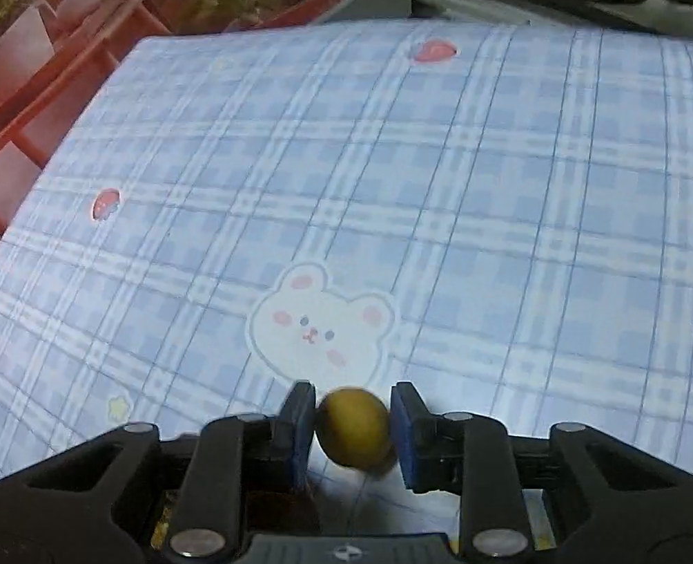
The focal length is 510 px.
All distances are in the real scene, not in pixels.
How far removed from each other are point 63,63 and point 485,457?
78.4cm

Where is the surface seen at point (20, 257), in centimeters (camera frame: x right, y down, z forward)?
(-23.4, -1.6, 31.5)

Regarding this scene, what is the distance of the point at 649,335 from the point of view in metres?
0.15

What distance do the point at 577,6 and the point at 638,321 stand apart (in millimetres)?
1004

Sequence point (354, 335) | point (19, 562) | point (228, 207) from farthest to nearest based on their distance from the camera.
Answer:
1. point (228, 207)
2. point (354, 335)
3. point (19, 562)

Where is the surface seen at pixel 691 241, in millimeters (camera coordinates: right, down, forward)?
(125, -14, 156)

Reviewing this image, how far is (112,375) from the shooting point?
0.23 meters

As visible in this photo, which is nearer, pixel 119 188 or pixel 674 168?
pixel 674 168

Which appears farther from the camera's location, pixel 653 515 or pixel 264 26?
pixel 264 26

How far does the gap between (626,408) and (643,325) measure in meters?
0.03

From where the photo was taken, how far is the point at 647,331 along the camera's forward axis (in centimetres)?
14.9

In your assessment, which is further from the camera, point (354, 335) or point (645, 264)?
point (354, 335)

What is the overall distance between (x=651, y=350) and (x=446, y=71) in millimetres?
168

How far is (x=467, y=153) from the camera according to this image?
21.1cm

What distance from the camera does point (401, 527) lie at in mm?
151

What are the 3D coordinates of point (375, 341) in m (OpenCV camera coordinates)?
(0.011, 0.022, 0.186)

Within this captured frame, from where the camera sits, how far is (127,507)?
6.7cm

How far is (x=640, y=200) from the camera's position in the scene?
171 millimetres

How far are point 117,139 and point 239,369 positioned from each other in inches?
8.86

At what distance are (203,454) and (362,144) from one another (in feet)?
0.60

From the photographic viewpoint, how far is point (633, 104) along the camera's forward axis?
0.19 m

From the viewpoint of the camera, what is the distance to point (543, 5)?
2.989ft

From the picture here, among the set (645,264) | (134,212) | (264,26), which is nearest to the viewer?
(645,264)
